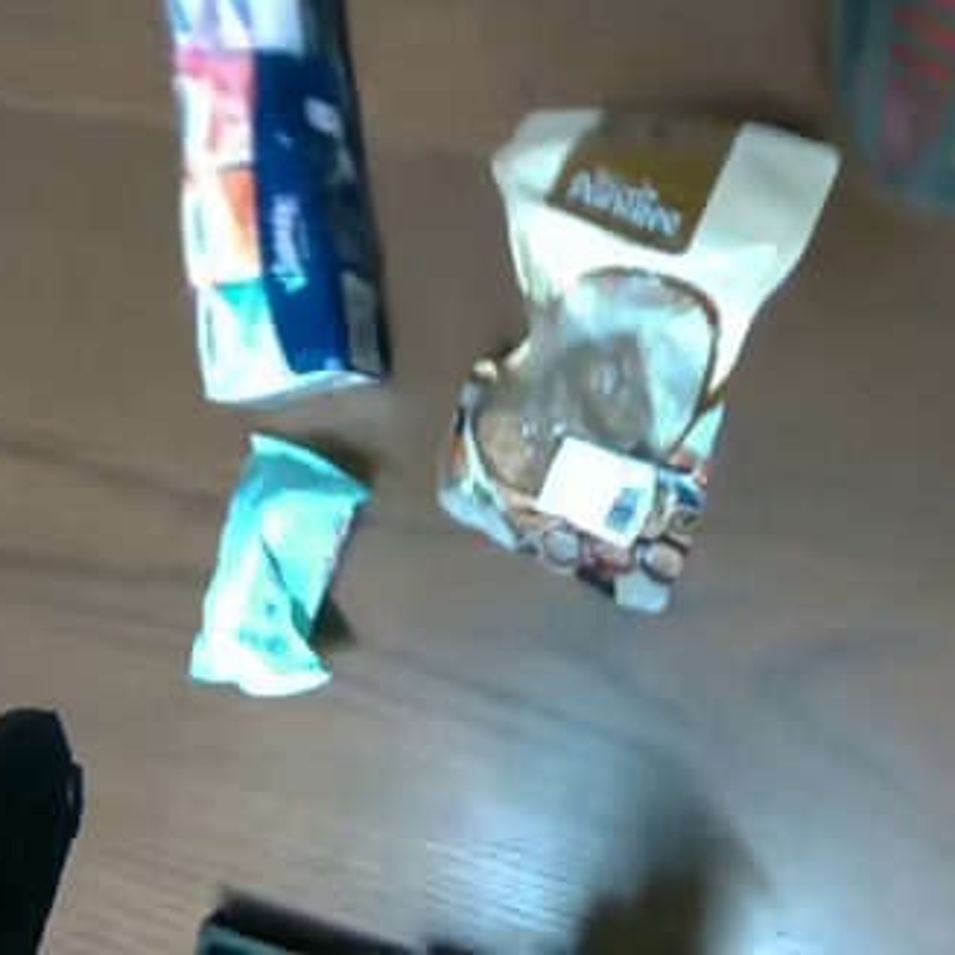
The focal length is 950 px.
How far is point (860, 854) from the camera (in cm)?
41.5
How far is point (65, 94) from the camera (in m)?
0.536
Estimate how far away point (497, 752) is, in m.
0.451
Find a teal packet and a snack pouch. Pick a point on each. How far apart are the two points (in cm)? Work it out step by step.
Teal packet: pixel (296, 503), depth: about 43.4 cm
Snack pouch: pixel (667, 205), depth: about 41.0 cm
Difference in the image plane: about 21.1 cm
Depth difference = 43.4 - 41.0 = 2.4 cm
Straight-line distance = sqrt(difference in the image plane^2 + depth difference^2) = sqrt(21.1^2 + 2.4^2) = 21.2 cm
